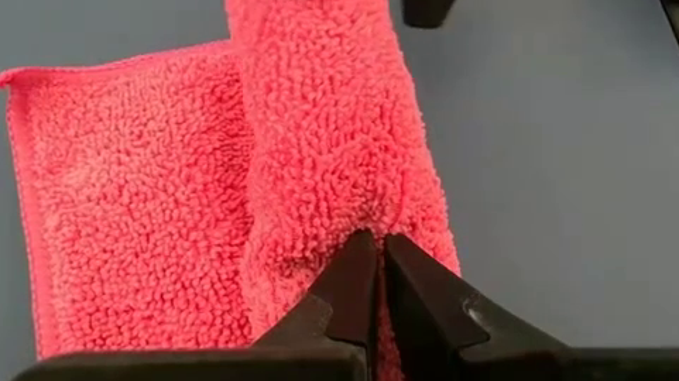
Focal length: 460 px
[request] What's the depth to the point at column 573, row 86?
a) 0.156 m
b) 0.026 m
c) 0.086 m
d) 0.048 m
[reply] a) 0.156 m
[request] Depth ordering question: the point at column 487, row 210 in front of the roll near column 319, row 103 relative to the camera?
a) No
b) Yes
[reply] a) No
[request] What depth does the camera see the point at column 405, row 289 at?
a) 0.028 m
b) 0.057 m
c) 0.081 m
d) 0.040 m
[reply] c) 0.081 m
[request] So how far away from us is the point at column 380, row 175 in this picture?
a) 0.103 m
b) 0.051 m
[reply] a) 0.103 m
[request] Range to the point at column 427, row 51?
a) 0.105 m
b) 0.070 m
c) 0.047 m
d) 0.156 m
[reply] d) 0.156 m
